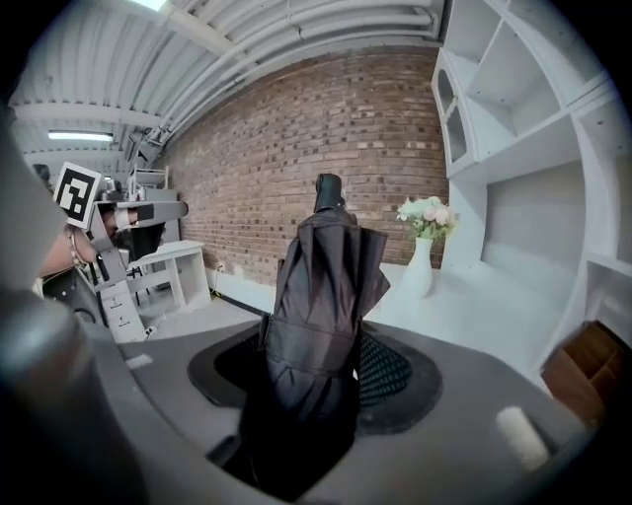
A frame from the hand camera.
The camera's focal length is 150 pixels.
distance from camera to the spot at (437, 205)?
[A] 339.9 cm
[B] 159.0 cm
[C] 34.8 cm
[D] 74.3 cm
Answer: C
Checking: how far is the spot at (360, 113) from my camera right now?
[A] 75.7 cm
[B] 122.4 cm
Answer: A
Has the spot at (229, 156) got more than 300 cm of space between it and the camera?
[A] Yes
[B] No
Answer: B
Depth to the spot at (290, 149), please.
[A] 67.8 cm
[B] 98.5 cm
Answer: B
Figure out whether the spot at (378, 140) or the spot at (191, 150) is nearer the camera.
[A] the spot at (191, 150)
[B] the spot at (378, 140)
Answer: B
